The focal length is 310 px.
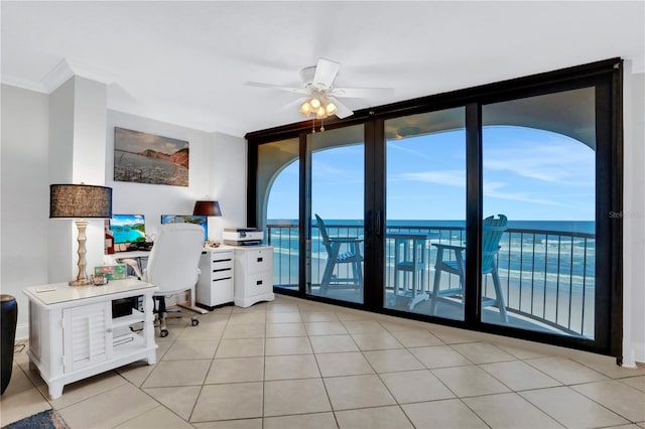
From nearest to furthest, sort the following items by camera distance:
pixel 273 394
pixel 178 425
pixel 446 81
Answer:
pixel 178 425, pixel 273 394, pixel 446 81

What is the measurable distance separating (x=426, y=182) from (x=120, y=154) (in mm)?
3437

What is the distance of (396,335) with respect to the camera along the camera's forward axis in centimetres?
296

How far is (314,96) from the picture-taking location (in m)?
2.53

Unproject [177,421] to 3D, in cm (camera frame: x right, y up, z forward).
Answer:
(-80, -115, 169)

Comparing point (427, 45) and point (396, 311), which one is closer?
point (427, 45)

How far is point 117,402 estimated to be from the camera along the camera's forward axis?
187 centimetres

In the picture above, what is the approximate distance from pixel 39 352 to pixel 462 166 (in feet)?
12.3

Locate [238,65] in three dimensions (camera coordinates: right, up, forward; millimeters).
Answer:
(-692, 1223, 2518)

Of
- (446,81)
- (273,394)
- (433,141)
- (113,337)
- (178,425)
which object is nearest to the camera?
(178,425)

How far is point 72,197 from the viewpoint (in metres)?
2.16

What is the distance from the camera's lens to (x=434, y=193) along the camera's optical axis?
330cm

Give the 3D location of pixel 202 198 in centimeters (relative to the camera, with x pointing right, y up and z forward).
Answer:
(-166, 22, 422)

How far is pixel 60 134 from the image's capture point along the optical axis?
107 inches

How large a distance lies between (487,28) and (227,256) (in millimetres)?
3442

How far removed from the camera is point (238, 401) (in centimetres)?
188

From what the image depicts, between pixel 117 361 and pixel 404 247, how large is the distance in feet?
9.55

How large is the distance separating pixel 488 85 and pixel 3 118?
436 cm

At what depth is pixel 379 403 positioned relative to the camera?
1870 mm

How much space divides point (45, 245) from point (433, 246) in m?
3.94

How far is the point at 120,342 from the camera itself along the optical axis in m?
2.36

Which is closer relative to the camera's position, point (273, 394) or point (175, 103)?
point (273, 394)

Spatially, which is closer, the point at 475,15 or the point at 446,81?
the point at 475,15
